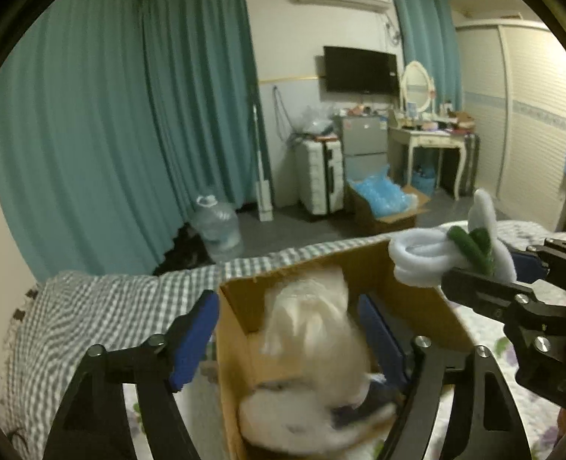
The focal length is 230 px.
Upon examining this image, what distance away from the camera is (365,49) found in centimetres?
144.7

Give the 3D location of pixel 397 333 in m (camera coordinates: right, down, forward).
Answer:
(0.045, 0.040, 0.075)

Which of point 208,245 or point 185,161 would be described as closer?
point 208,245

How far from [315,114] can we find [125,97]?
137.5 cm

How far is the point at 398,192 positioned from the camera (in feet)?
4.448

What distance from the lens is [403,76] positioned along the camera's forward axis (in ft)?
5.031

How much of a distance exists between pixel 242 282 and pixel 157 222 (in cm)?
151.4

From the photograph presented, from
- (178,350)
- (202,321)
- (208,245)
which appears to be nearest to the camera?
(178,350)

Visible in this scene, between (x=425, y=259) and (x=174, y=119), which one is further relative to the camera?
(x=174, y=119)

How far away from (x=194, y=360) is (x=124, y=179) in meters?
1.396

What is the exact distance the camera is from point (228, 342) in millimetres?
184

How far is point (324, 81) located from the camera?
1601 mm

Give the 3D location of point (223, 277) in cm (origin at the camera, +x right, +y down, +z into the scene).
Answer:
(-9.9, 7.9, 36.8)

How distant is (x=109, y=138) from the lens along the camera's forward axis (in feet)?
3.033

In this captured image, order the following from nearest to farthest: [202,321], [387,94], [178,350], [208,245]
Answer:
1. [178,350]
2. [202,321]
3. [208,245]
4. [387,94]

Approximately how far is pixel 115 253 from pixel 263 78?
162.1 centimetres

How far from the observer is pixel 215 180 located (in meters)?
1.900

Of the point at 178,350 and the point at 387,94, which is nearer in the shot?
the point at 178,350

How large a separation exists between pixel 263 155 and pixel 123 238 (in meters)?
1.279

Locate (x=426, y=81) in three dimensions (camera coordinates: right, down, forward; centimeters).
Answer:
(135.5, -142.5, 153.6)

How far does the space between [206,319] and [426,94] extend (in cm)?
246.3

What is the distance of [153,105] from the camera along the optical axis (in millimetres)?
1420

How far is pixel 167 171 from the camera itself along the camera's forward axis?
171.9 cm
